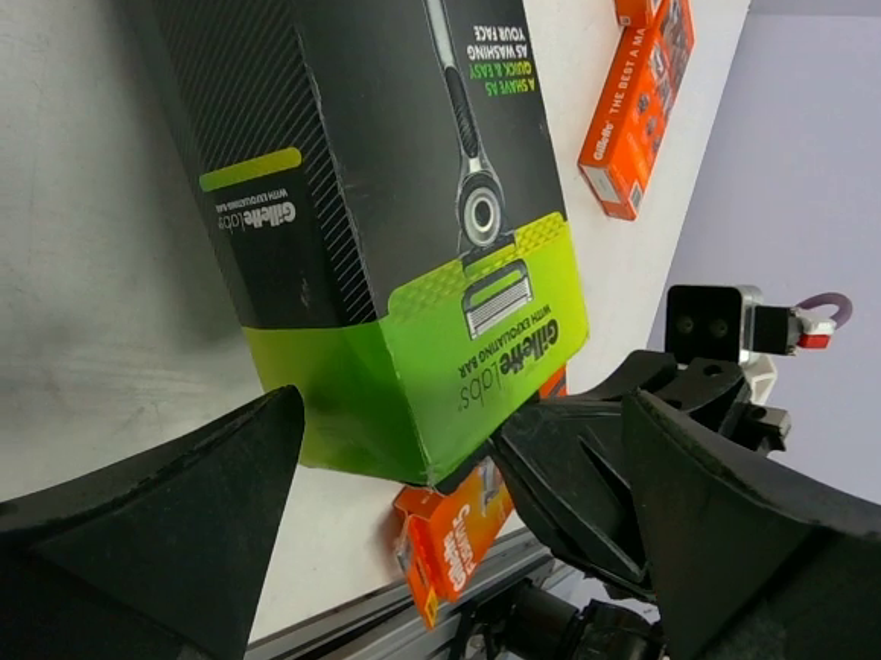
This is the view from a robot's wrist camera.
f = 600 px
Printed on a clear overhead transparency and flipped over, which side of the black-and-lime pack located at (x=353, y=98) would the orange pack located at (x=627, y=131) show up on, right or left?
left
From the camera's view, does putting your hand on the right side of the black-and-lime pack located at (x=353, y=98) and pushing move the black-and-lime pack located at (x=353, y=98) toward the orange pack located at (x=627, y=131)?
no
